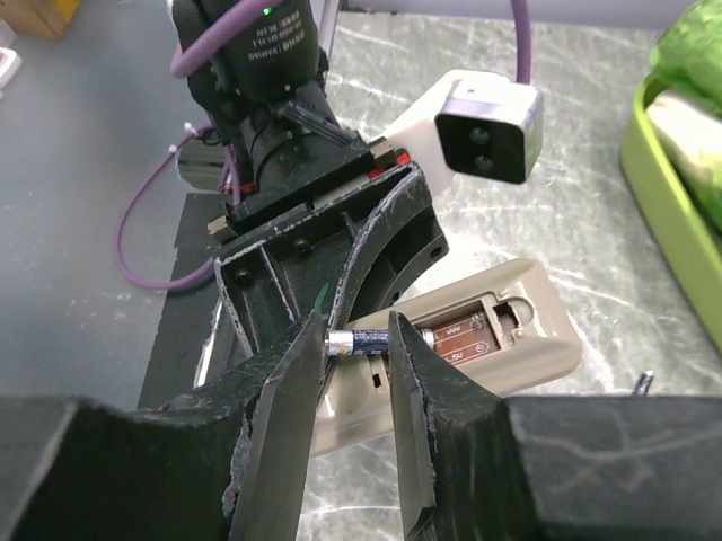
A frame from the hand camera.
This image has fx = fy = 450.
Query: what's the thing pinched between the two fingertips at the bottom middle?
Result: a battery
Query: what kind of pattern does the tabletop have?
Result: it's a grey marble look with pale, streaky veins.
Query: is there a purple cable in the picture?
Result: yes, there's a purple cable by the other robot arm.
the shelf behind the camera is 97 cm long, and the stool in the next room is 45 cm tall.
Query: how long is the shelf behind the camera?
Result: 97 cm
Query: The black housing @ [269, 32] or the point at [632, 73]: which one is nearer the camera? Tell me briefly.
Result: The black housing @ [269, 32], I think.
